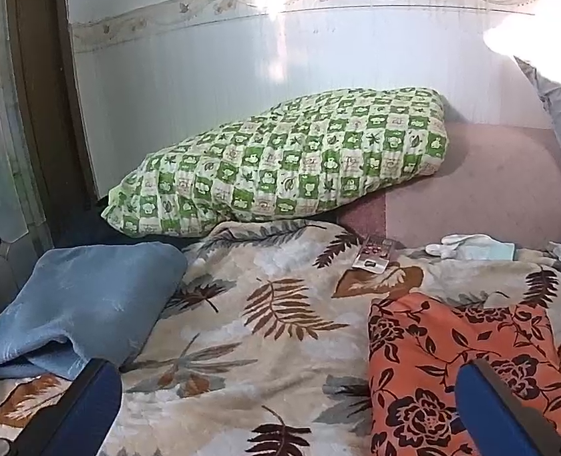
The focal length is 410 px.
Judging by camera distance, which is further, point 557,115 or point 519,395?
point 557,115

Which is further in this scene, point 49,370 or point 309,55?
point 309,55

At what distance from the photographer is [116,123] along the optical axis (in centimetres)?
128.2

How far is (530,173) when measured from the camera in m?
0.72

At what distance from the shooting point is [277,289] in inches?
26.31

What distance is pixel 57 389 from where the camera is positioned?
453 mm

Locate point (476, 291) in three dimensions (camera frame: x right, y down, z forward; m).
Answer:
(0.327, 0.103, 0.624)

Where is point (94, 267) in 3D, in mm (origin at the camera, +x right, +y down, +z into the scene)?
(-317, 64, 646)

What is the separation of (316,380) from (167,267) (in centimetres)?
33.5

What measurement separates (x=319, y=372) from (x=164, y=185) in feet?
1.51

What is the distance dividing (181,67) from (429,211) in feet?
2.73

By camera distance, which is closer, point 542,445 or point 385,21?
point 542,445

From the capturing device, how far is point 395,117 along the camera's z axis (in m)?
0.74

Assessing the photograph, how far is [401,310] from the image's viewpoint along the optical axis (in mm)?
508

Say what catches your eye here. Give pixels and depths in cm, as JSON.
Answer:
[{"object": "green checked pillow", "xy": [287, 161], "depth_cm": 75.2}]

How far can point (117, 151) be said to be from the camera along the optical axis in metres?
1.32

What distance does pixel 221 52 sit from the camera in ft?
3.59

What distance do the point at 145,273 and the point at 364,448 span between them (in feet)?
1.42
